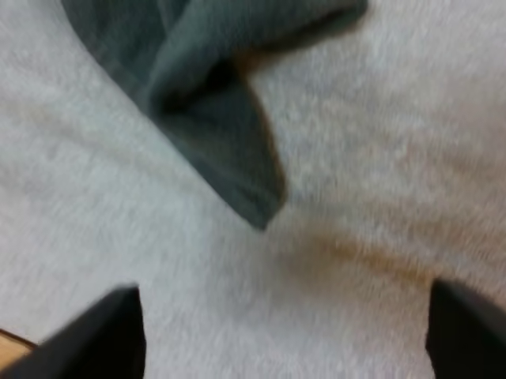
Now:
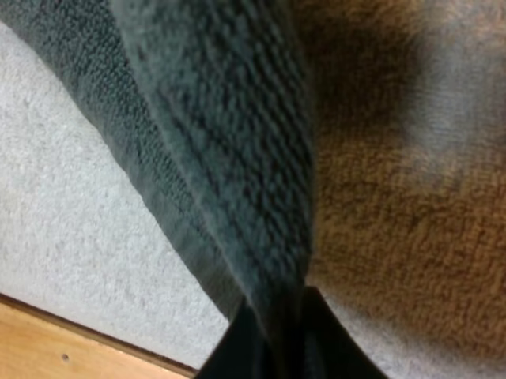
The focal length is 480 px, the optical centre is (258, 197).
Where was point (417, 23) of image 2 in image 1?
[334, 225]
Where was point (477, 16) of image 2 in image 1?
[359, 228]
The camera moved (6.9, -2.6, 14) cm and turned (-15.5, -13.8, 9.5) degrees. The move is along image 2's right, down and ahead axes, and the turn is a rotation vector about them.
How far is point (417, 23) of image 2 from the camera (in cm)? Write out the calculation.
Match in image 1: (334, 225)
Lens distortion: small
Corrected for the turn = (334, 225) rotated by (15.5, 13.8, -9.5) degrees = (456, 66)
Disparity in y = 66 − 23 = 43 px
Pixels from centre = 66 − 197 = -131 px
Depth = (focal length × move down − pixels from centre × move ahead) ÷ disparity = (480 × (-2.6) − (-131) × 14) ÷ 43 = (-1248 − (-1834)) ÷ 43 = 586 ÷ 43 = 13.6 cm
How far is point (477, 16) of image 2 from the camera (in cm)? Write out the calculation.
Match in image 1: (359, 228)
Lens distortion: small
Corrected for the turn = (359, 228) rotated by (15.5, 13.8, -9.5) degrees = (486, 64)
Disparity in y = 64 − 16 = 48 px
Pixels from centre = 64 − 197 = -133 px
Depth = (focal length × move down − pixels from centre × move ahead) ÷ disparity = (480 × (-2.6) − (-133) × 14) ÷ 48 = (-1248 − (-1862)) ÷ 48 = 614 ÷ 48 = 12.8 cm
